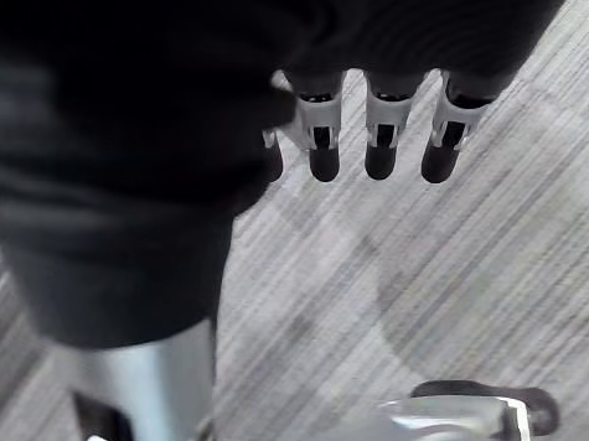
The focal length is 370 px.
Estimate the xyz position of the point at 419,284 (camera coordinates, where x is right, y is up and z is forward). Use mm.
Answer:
(184, -94, 535)

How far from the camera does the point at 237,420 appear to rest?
599 millimetres

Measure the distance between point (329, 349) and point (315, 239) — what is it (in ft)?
0.574

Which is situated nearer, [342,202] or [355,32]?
[355,32]

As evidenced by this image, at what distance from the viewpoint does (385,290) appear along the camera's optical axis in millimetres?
551

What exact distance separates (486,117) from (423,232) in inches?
7.41

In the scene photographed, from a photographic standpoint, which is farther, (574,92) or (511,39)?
(574,92)

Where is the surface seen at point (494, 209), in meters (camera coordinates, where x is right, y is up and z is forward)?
(0.282, 0.015, 0.518)

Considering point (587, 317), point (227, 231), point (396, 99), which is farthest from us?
point (587, 317)

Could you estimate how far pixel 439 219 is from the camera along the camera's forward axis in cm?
54.1

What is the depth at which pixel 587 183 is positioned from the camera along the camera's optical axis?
48.4 centimetres

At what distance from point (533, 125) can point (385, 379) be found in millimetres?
420

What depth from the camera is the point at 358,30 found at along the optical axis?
0.070 m

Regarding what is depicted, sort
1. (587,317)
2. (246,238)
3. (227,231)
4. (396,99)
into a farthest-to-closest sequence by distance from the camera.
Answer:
(246,238) → (587,317) → (396,99) → (227,231)

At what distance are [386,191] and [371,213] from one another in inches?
1.61

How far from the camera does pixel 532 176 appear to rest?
509 mm

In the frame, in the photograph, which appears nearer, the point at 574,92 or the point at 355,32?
the point at 355,32

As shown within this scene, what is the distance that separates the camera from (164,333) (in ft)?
0.221

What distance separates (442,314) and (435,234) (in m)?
0.116

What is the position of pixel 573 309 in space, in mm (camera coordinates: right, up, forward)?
(366, -116, 462)

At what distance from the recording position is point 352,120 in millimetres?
614

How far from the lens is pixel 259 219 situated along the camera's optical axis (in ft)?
2.107

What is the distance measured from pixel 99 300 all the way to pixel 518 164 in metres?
0.579
